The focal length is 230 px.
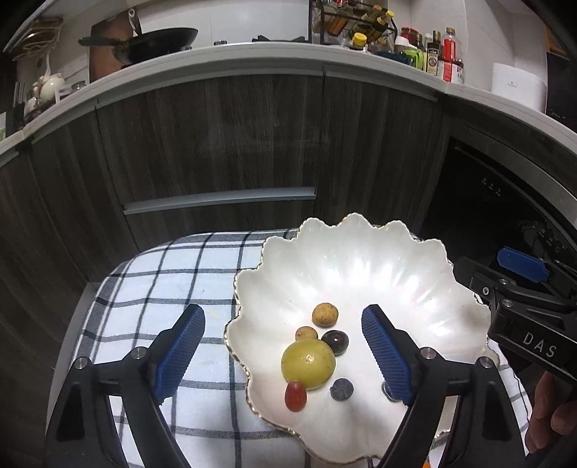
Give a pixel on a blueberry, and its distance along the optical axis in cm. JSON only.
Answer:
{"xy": [341, 388], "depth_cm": 16.8}

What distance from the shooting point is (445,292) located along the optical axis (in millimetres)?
233

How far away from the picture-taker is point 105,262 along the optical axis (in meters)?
0.666

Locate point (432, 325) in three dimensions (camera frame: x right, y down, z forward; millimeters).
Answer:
(179, 110, 223)

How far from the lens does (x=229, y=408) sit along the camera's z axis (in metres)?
0.162

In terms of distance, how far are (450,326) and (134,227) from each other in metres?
0.802

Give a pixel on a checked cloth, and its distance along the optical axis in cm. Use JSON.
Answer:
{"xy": [167, 290], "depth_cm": 26.9}

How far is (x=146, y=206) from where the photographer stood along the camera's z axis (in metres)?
0.576

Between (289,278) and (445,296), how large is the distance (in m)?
0.203

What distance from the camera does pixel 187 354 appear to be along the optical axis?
0.270ft

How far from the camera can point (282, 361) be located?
0.573 ft

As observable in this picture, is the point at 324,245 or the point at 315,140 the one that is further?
the point at 315,140

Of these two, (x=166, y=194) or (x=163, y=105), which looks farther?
(x=166, y=194)

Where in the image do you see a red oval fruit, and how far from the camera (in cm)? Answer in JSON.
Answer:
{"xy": [295, 395], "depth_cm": 14.5}

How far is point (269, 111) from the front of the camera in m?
0.485

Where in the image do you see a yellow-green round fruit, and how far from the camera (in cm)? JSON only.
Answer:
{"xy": [308, 363], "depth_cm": 16.3}

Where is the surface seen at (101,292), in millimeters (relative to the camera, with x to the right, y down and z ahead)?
(-275, 82, 244)

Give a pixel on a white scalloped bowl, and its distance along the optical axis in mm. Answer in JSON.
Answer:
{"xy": [360, 253], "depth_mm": 295}

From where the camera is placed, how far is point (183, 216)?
24.21 inches

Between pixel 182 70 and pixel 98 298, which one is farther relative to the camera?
pixel 182 70

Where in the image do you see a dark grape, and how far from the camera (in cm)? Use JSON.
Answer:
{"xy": [335, 341], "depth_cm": 19.9}

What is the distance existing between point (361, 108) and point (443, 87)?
28.2cm

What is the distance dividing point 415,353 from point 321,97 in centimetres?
55.8
